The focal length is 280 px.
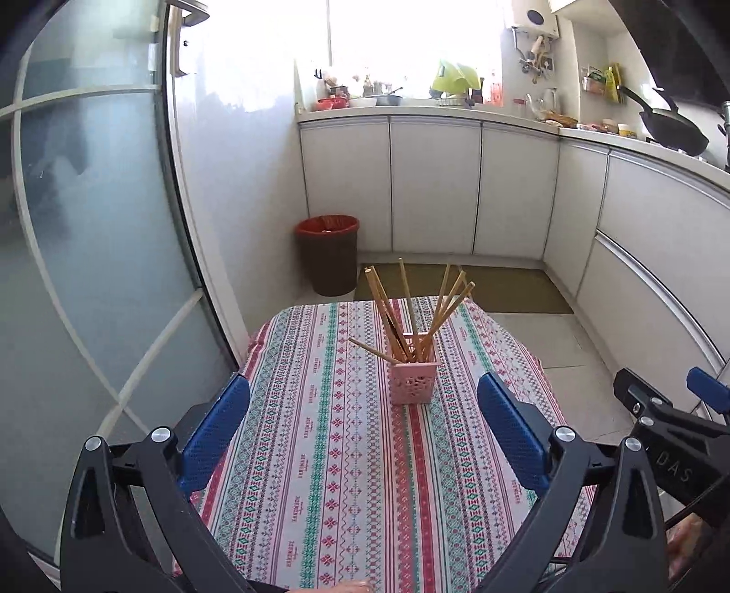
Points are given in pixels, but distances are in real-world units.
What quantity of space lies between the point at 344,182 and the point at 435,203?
1.402 ft

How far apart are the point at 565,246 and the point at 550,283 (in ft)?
0.820

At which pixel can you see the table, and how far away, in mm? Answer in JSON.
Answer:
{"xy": [320, 456], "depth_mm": 375}

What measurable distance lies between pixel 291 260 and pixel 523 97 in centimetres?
168.4

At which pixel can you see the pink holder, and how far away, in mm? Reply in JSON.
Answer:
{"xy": [414, 382], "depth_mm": 424}

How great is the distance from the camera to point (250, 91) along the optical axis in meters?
0.642

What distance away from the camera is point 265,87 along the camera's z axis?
28.54 inches

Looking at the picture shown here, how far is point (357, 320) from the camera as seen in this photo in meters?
0.645

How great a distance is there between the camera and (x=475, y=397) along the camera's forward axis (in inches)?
17.65

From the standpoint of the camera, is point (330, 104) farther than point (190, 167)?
Yes

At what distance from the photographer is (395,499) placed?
1.028 feet

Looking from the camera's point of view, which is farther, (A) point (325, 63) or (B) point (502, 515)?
(A) point (325, 63)

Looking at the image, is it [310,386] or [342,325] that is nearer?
[310,386]

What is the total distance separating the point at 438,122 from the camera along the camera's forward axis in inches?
39.23

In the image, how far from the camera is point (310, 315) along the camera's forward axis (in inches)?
26.59

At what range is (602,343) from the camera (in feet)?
2.517

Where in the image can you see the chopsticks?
(413, 310)

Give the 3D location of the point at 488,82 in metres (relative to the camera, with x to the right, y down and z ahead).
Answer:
(0.767, -1.344, 1.241)

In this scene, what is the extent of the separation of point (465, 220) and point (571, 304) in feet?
2.111

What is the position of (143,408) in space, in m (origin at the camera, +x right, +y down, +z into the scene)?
(-0.313, 0.156, 0.282)
